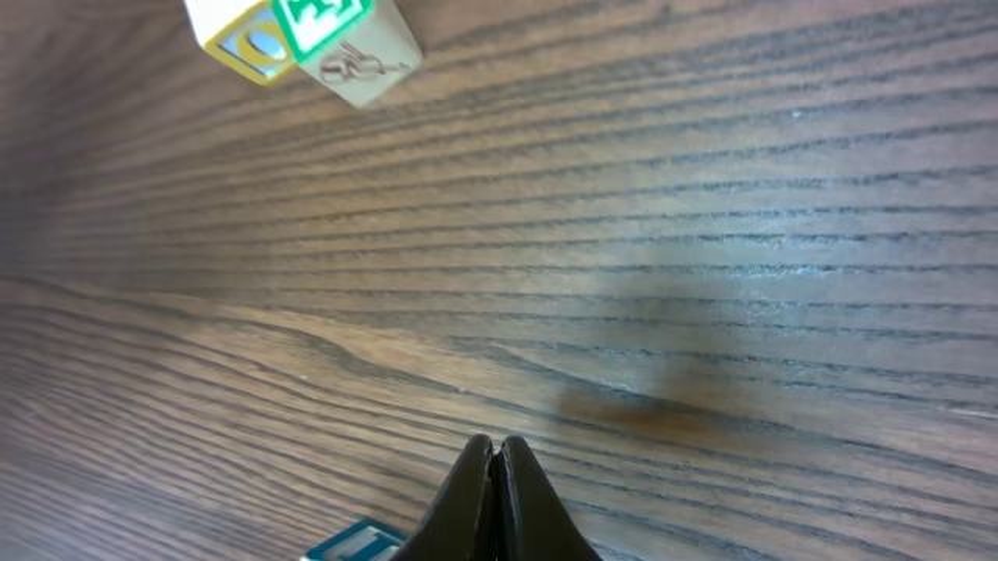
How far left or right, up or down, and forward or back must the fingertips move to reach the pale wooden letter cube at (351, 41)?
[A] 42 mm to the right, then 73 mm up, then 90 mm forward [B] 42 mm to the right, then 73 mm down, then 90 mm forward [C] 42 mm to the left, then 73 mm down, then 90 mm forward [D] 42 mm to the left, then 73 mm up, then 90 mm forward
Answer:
D
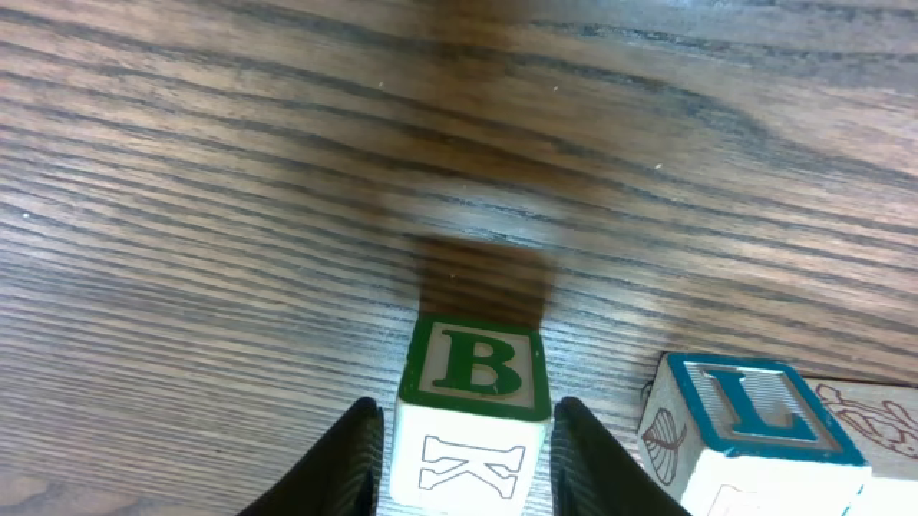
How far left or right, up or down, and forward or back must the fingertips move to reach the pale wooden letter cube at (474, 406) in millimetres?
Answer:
3 mm to the right, then 11 mm up, then 7 mm back.
